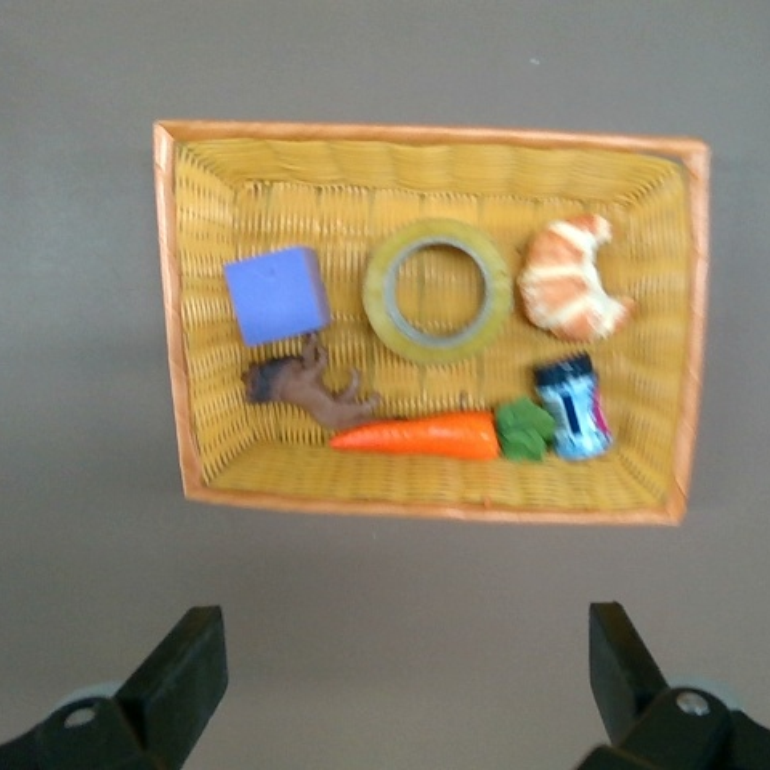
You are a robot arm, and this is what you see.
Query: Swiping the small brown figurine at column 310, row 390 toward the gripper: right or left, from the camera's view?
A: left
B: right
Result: B
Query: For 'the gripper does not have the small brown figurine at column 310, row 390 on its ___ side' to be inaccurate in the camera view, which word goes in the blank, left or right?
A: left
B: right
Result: A
